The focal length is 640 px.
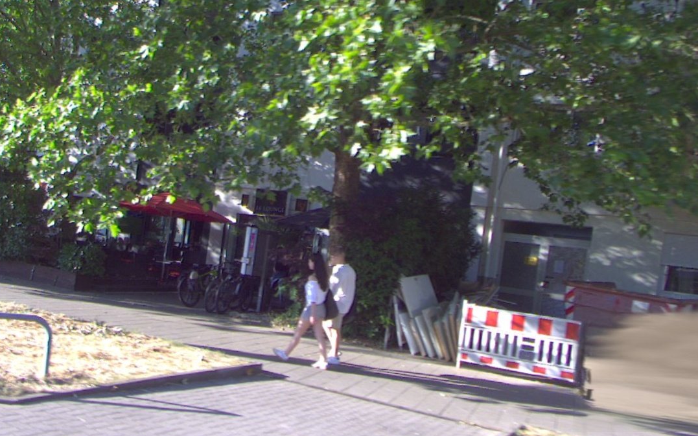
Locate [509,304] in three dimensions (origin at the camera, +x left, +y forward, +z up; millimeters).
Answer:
(-3373, 14325, -1789)

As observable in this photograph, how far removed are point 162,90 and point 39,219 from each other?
6997mm

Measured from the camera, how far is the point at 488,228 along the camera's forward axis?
57.8ft

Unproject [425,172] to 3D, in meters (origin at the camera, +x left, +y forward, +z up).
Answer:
(-2.05, 18.40, 1.21)

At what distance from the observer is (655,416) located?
9283 mm

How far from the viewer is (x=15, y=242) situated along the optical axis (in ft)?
48.8

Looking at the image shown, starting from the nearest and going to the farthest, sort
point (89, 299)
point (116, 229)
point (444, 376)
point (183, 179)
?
point (116, 229) < point (183, 179) < point (444, 376) < point (89, 299)

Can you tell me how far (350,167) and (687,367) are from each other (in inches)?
276

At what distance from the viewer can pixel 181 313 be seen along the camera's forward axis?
1342 centimetres

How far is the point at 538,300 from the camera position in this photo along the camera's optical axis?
1734cm

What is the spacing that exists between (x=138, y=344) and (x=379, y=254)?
495cm

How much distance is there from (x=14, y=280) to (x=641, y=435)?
13.9 m

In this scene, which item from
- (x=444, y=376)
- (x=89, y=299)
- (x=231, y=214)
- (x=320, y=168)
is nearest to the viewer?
(x=444, y=376)

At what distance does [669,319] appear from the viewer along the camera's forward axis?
10.9 m

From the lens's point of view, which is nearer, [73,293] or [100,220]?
[100,220]

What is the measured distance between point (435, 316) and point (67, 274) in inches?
341

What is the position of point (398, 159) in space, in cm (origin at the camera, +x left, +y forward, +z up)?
(-46, 635, 54)

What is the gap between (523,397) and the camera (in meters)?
9.29

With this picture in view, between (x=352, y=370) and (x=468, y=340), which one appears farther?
(x=468, y=340)

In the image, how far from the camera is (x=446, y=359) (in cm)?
1140

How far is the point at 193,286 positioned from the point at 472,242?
22.5ft

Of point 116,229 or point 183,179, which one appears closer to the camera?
point 116,229

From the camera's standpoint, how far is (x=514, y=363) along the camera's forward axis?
10.8 metres
